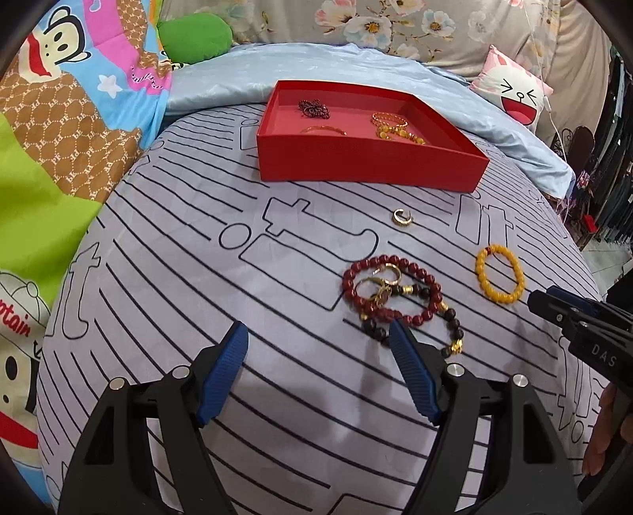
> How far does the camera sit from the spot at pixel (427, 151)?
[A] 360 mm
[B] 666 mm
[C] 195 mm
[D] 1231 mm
[C]
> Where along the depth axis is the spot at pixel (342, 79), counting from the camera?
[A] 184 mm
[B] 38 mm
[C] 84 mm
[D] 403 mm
[D]
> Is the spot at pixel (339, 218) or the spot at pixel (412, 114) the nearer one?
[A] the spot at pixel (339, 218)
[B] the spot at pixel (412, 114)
[A]
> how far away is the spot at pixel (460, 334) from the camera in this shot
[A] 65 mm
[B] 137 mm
[B]
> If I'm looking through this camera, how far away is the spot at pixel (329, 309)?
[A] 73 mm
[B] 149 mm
[B]
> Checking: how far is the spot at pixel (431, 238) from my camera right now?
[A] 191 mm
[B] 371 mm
[A]
